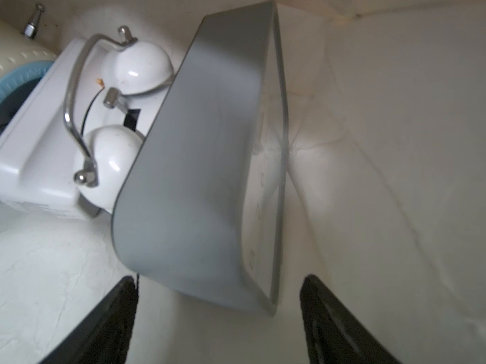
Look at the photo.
For the fingers to line up with the white twin-bell alarm clock at pixel (36,142), the hand should shift 7.8 centimetres left.
The along-axis distance from the fingertips to the white twin-bell alarm clock at pixel (36,142) works out to 2.7 centimetres.
From the hand camera's perspective, the white twin-bell alarm clock at pixel (36,142) is offset from the gripper centerline by 5.1 centimetres up.
